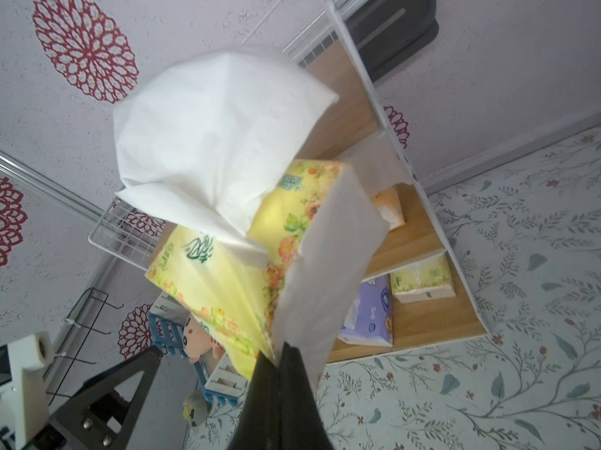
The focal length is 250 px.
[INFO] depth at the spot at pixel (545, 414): 14 in.
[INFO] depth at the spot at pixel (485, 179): 22 in.
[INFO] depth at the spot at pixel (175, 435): 29 in.
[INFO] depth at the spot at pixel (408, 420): 17 in.
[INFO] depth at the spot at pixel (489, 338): 17 in.
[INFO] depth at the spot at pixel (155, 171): 5 in.
